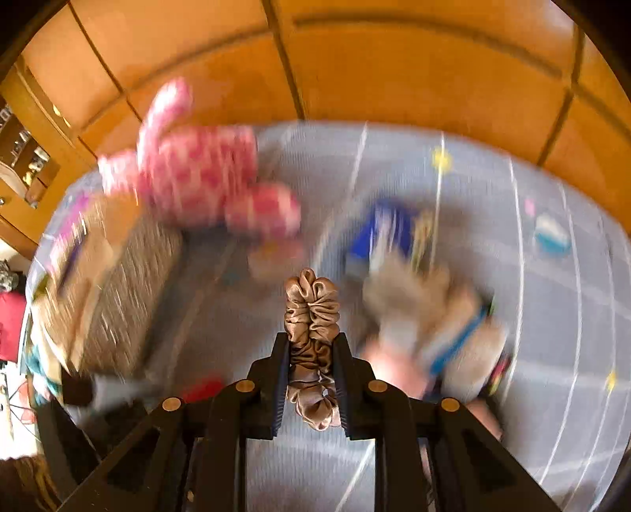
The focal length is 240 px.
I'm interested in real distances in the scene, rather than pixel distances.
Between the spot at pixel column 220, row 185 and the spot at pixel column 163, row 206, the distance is 58 mm.
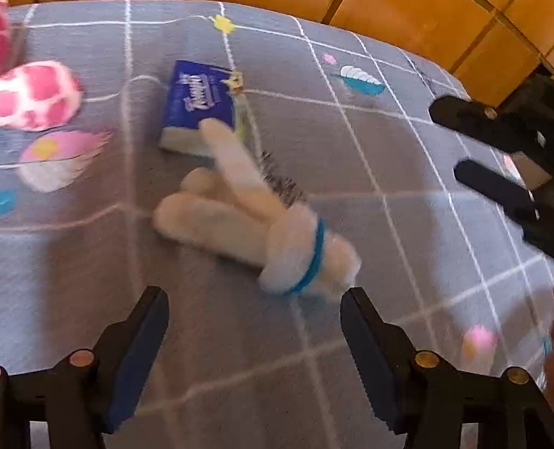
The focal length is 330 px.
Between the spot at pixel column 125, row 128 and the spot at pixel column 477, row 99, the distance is 917 mm.
